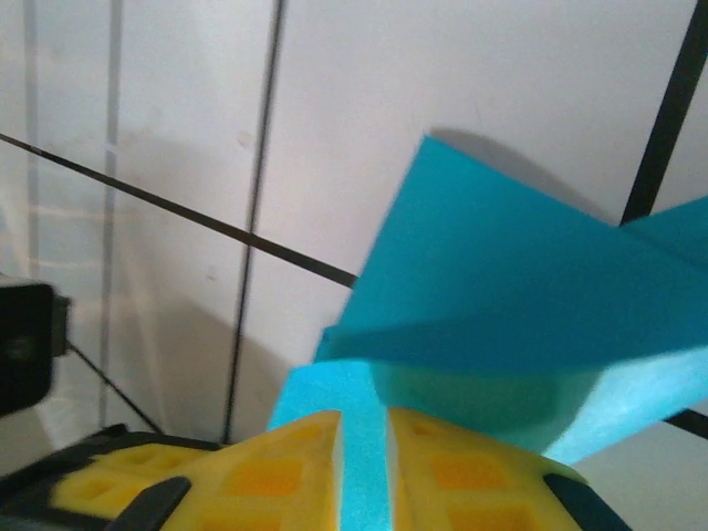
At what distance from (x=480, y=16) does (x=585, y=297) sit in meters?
0.060

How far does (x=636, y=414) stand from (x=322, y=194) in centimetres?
8.6

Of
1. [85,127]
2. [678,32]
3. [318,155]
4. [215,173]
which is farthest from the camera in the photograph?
[85,127]

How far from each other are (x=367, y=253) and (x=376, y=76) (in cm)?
4.3

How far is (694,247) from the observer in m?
0.071

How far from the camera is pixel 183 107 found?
0.512 feet

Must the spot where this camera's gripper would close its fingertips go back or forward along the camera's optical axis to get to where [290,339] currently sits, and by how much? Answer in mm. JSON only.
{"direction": "forward", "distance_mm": 41}

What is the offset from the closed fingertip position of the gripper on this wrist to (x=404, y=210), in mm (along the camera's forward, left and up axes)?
(9, -10, 48)

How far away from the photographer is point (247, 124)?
13.6cm

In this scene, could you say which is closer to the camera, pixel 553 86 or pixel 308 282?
pixel 553 86

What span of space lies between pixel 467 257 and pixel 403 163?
0.029 meters

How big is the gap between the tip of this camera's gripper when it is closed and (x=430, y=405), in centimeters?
1.6

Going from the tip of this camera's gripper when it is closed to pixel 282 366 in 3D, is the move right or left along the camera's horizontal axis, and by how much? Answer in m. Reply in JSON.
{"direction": "left", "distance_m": 0.024}

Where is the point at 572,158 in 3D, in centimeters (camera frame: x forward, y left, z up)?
(8.1, -4.1, 2.1)

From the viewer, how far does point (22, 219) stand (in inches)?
10.82

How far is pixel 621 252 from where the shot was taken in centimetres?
7.5

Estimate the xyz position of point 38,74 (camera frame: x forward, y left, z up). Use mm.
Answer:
(236, 172, 106)

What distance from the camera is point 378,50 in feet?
0.343

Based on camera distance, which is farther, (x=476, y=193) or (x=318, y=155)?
(x=318, y=155)

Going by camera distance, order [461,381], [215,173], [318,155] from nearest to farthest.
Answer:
[461,381] < [318,155] < [215,173]

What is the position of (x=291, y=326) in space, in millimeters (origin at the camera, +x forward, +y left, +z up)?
(133, 19, -17)

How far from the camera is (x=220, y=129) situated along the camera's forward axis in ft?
0.473

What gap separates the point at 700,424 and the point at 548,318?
0.029 m

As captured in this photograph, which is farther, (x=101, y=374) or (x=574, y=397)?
(x=101, y=374)

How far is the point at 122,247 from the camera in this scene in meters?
0.196

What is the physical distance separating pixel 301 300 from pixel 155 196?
0.087 m

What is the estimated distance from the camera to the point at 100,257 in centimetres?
21.0
